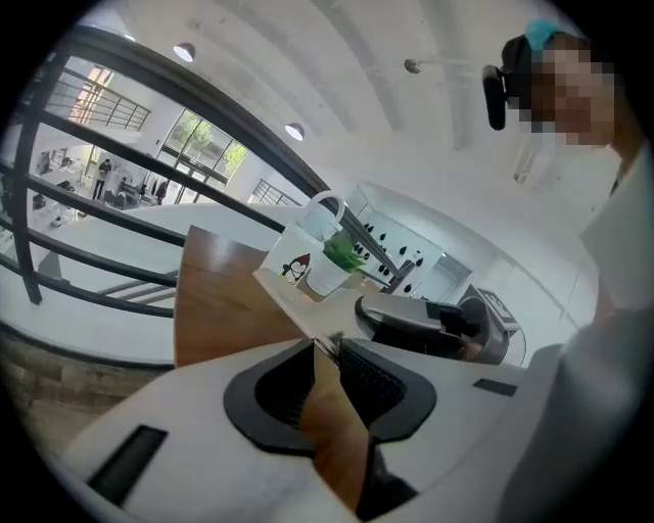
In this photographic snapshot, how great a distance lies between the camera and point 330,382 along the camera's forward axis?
193 mm

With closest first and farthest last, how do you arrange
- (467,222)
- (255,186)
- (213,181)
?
(467,222)
(213,181)
(255,186)

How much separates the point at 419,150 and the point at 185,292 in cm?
390.9

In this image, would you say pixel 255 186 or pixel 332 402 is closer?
pixel 332 402

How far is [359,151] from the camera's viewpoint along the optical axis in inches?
133.92

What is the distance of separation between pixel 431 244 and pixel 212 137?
7.85 meters

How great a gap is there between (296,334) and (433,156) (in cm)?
367.3

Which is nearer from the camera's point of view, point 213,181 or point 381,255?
point 381,255

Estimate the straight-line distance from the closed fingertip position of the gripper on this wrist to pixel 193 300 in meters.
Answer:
0.18

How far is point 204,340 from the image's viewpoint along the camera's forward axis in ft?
0.41

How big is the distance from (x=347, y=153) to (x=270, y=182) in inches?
147.49

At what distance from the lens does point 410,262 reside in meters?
2.23

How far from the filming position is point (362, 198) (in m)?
4.64

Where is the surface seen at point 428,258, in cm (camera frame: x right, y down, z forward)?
(273.2, -9.5, 374.6)

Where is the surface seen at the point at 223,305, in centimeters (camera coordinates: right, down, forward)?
(-14.0, 5.9, 18.1)

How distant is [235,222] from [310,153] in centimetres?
432.6

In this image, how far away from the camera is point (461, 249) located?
321.1 cm

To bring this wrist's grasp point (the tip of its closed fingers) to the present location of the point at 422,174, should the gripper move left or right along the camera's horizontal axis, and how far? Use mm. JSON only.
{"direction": "right", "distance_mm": 1763}

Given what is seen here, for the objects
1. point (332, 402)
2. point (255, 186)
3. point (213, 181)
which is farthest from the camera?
point (255, 186)

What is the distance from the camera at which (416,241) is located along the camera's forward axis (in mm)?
4027

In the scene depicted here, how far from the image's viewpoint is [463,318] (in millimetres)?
117

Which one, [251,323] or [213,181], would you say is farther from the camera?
[213,181]

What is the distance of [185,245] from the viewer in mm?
210

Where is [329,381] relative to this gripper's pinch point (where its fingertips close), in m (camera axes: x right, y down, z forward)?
(-0.005, 0.121, 0.083)

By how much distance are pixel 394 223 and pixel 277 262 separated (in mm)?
4911

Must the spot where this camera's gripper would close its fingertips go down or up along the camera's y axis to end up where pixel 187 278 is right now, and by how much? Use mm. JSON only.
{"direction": "up", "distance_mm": 32}

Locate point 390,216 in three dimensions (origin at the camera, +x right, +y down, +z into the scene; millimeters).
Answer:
(1958, -1439, 4479)
